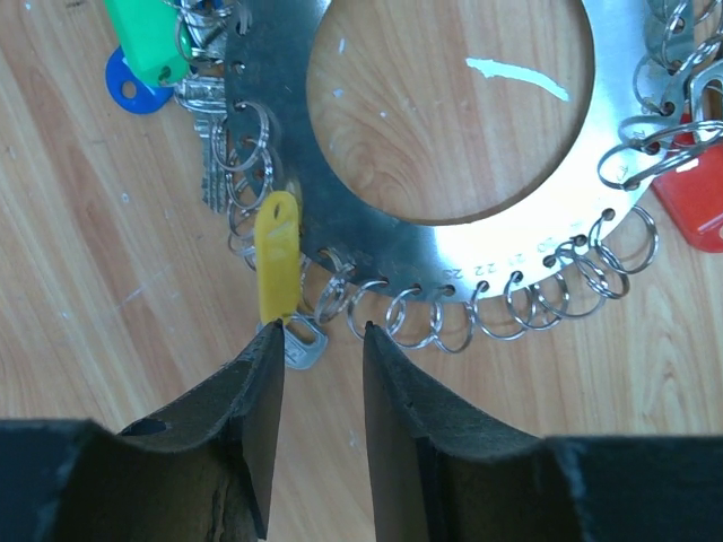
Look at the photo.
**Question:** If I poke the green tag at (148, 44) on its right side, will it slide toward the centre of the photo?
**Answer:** no

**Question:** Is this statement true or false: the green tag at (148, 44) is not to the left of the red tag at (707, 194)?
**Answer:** false

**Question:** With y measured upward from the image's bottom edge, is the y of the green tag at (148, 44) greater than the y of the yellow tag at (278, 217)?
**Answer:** yes

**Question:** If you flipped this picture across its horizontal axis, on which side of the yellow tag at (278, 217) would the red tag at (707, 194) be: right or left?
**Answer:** right

